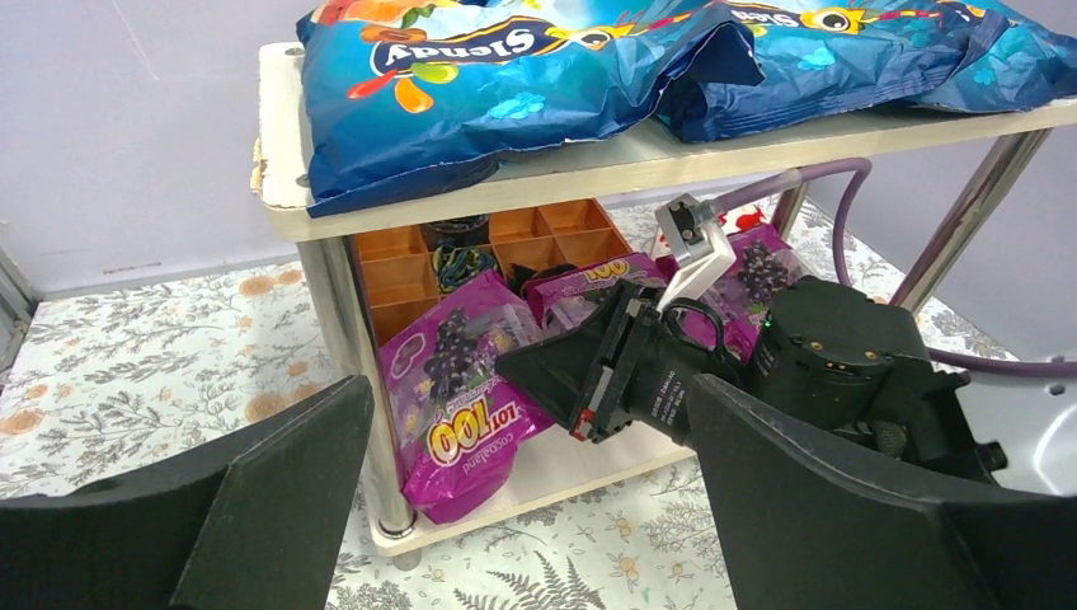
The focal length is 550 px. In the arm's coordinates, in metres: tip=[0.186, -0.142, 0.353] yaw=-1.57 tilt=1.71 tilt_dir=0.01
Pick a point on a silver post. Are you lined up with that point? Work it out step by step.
Silver post: pixel (959, 221)
Spot straight below the gripper: below the picture
Offset right in the picture ≈ 0.329 m
Offset up in the picture ≈ 0.256 m
Picture right, in the arm's axes = (cos(yaw), sin(yaw)) = (cos(-1.57), sin(-1.57)) = (0.001, -1.000)
Picture up, in the arm's axes = (-sin(yaw), cos(yaw)) = (1.000, 0.001)
Move = offset right × picture right + offset up × picture up = 0.329 × (0.001, -1.000) + 0.256 × (1.000, 0.001) = (0.256, -0.329) m
Goal = tip + move = (0.186, -0.142) + (0.256, -0.329) = (0.442, -0.471) m
Distance to move = √(0.256² + (-0.329)²) = 0.417 m
Lined up (within 0.02 m)? 0.417 ≥ 0.02, so no
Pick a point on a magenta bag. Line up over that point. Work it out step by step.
Magenta bag: pixel (465, 418)
Spot straight below the gripper: below the picture
Offset right in the picture ≈ -0.039 m
Offset up in the picture ≈ 0.139 m
Picture right, in the arm's axes = (cos(yaw), sin(yaw)) = (cos(-1.57), sin(-1.57)) = (0.001, -1.000)
Picture up, in the arm's axes = (-sin(yaw), cos(yaw)) = (1.000, 0.001)
Move = offset right × picture right + offset up × picture up = -0.039 × (0.001, -1.000) + 0.139 × (1.000, 0.001) = (0.139, 0.039) m
Goal = tip + move = (0.186, -0.142) + (0.139, 0.039) = (0.325, -0.103) m
Distance to move = √(0.139² + 0.039²) = 0.144 m
Already lined up (within 0.02 m)? 0.144 ≥ 0.02, so no
